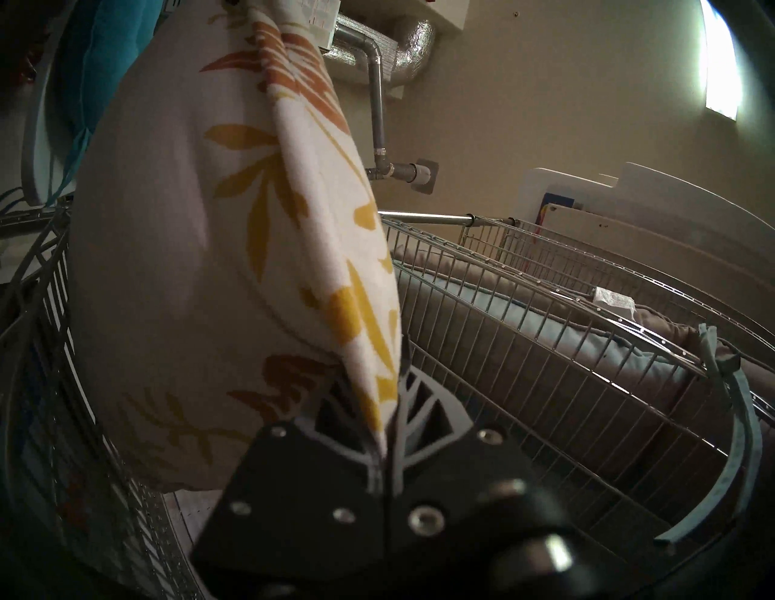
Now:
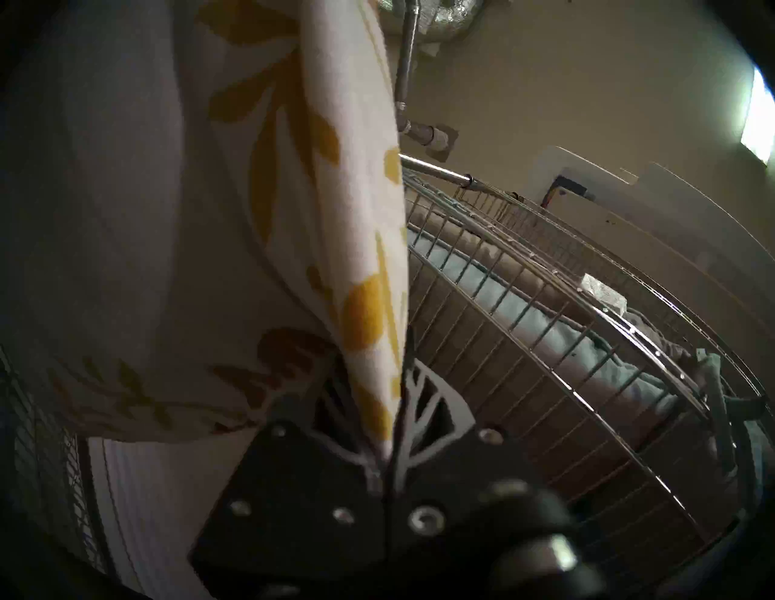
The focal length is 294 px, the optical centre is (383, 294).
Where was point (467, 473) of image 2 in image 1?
on the gripper
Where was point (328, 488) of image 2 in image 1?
on the gripper
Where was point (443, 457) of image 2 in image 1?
on the gripper
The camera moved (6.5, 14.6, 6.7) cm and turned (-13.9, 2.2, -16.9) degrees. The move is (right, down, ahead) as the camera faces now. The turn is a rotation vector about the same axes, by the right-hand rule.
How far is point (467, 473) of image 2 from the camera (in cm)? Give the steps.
Same point in image 1: it moves with the camera, so can't triangulate
Depth by eye ≈ 6.0 cm
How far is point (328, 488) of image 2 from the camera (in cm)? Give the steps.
Same point in image 1: it moves with the camera, so can't triangulate
Depth by eye ≈ 5.8 cm
